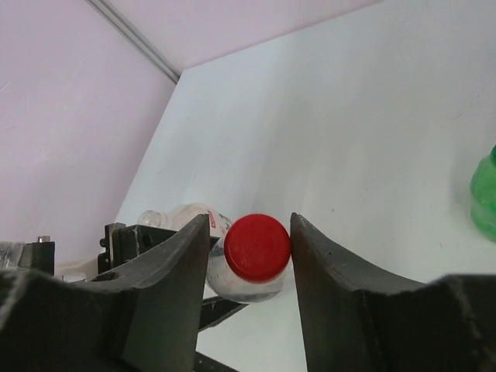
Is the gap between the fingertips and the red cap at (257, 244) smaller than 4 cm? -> yes
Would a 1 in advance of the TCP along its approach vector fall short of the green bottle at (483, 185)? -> yes
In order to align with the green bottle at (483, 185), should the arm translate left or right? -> right
